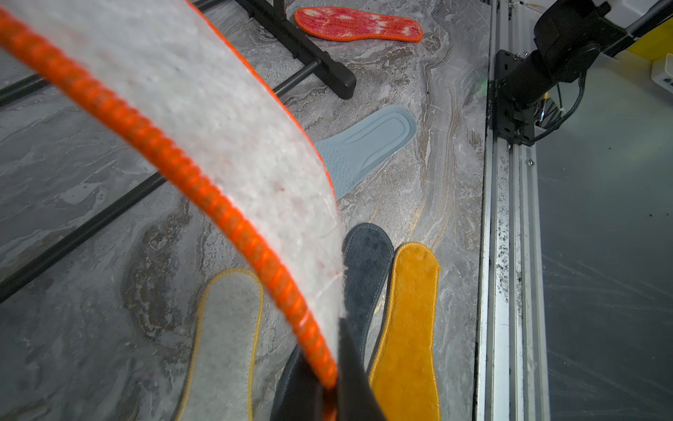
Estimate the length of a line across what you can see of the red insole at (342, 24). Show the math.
Real span ≈ 23.2 cm
Edges: (295, 21), (421, 29)
Apparent span = √((421 − 295)² + (29 − 21)²) = 126 px
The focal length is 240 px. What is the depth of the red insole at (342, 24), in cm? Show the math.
Distance = focal length × real span / apparent span = 240 × 23.2 / 126 = 44.2 cm
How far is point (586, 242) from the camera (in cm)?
35.6
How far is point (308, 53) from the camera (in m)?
0.36
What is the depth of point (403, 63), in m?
0.41
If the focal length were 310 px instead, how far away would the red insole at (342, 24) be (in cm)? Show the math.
Distance = focal length × real span / apparent span = 310 × 23.2 / 126 = 57.1 cm
